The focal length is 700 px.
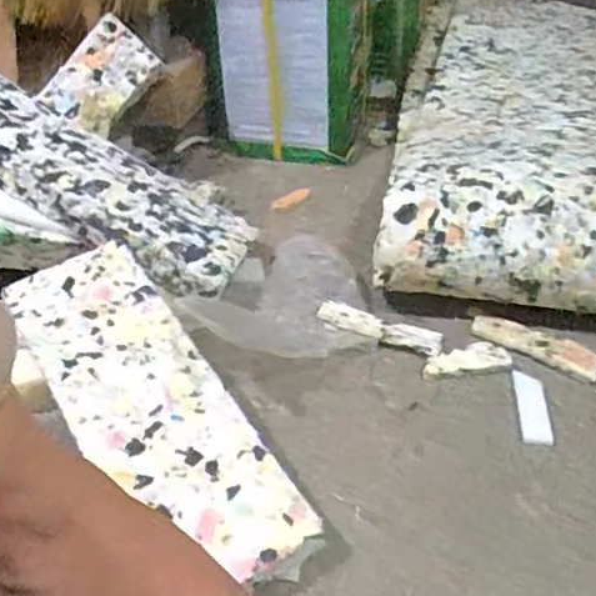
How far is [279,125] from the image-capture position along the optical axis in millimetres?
1189

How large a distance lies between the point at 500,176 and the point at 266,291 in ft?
1.044

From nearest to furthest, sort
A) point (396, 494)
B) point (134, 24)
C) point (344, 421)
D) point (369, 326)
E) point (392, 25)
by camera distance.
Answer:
point (396, 494)
point (344, 421)
point (369, 326)
point (134, 24)
point (392, 25)

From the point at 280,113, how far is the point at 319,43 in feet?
0.488

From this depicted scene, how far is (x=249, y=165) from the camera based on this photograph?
119.1 cm

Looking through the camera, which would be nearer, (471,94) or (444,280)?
(444,280)

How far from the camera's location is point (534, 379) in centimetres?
76.7

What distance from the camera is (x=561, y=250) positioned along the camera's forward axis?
76.5 cm

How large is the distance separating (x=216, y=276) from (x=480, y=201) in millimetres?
318

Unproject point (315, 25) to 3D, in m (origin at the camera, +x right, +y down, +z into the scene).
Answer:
(0.027, -0.414, 1.051)

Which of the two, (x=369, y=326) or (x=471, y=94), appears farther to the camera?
(x=471, y=94)

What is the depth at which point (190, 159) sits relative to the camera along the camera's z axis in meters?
1.167

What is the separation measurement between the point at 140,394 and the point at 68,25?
662mm

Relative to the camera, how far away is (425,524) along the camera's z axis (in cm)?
64.4

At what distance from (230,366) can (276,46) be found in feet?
1.887

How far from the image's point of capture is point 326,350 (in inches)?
31.66

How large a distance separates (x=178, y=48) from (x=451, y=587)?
90.7 cm

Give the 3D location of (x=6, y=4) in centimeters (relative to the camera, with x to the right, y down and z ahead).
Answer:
(-42.1, -42.5, 97.7)

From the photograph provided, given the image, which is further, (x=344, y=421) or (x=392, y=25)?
(x=392, y=25)

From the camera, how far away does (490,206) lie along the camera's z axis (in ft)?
2.593

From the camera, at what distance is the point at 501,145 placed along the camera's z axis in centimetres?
92.7

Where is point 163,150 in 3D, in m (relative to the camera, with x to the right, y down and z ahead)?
(-0.227, -0.249, 1.162)

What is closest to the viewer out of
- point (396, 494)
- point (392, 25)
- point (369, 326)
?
point (396, 494)
